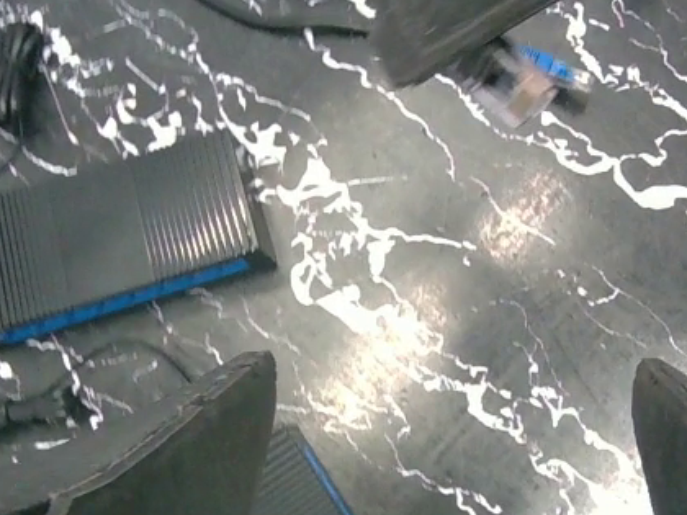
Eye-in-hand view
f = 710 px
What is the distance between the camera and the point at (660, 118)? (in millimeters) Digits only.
349
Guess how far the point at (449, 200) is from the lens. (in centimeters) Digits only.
35.4
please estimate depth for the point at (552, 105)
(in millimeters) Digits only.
361
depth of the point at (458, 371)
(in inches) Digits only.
13.0
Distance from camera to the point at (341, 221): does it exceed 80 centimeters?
No
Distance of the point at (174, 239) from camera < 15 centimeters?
No
